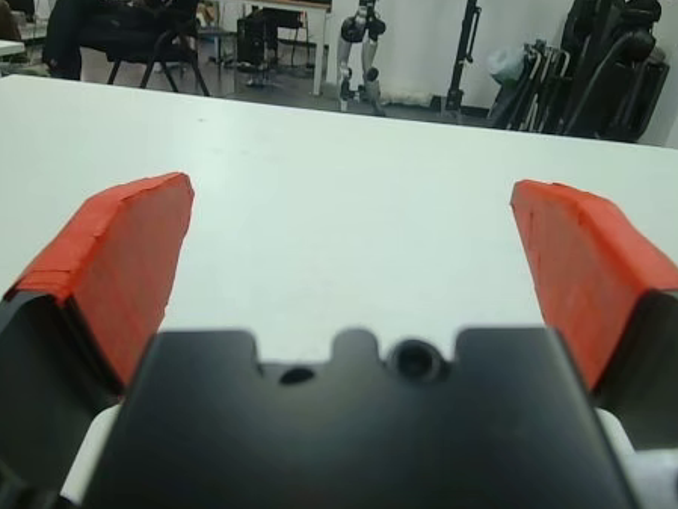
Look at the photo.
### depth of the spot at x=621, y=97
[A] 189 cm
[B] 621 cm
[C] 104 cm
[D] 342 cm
A

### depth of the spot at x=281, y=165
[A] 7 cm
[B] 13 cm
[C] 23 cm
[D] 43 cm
D

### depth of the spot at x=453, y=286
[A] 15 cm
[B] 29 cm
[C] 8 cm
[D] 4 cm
B

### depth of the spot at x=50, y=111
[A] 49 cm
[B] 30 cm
A

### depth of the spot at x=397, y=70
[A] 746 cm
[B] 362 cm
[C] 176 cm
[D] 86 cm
B

